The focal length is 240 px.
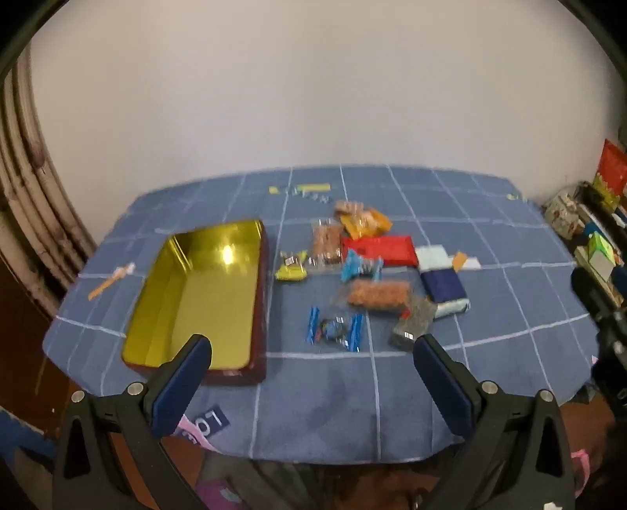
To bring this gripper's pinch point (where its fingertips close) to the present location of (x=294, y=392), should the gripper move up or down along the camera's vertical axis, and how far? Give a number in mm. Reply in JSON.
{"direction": "down", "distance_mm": 107}

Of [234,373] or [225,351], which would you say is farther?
[225,351]

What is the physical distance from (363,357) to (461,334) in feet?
0.48

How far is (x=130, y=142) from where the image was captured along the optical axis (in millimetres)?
537

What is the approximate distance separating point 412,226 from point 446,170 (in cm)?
34.5

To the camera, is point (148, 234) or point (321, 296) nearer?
point (321, 296)

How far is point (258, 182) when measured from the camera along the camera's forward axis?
0.59m

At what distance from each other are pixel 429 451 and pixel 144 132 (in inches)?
37.62

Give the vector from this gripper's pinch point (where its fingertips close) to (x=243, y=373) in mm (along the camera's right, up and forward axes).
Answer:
(-70, -75, 94)

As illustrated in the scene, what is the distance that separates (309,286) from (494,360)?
0.967 feet

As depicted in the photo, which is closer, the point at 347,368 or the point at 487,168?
the point at 347,368

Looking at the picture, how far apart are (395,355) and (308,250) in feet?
0.73

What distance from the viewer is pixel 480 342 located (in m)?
0.27

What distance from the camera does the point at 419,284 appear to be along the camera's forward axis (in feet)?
1.13

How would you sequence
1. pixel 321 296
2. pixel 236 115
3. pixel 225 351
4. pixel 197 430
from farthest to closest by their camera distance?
pixel 236 115, pixel 321 296, pixel 225 351, pixel 197 430

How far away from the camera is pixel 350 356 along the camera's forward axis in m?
0.28

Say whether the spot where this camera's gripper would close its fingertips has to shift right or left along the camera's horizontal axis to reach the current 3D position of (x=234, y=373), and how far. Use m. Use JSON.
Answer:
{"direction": "left", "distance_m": 0.080}

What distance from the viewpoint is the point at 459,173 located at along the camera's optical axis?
0.61 metres

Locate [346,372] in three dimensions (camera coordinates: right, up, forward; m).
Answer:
(0.040, -0.122, 0.262)

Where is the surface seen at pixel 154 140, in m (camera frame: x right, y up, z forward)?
(-0.484, 0.387, 0.548)

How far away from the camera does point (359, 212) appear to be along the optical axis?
1.440 feet

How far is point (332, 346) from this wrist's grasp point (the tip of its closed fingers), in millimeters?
170

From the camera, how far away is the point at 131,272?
1.266ft

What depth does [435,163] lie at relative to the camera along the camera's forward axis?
59.0cm

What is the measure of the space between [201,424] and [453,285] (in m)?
0.39

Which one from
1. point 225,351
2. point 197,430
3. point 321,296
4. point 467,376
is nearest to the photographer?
point 467,376

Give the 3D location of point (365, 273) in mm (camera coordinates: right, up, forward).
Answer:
(78, -9, 351)
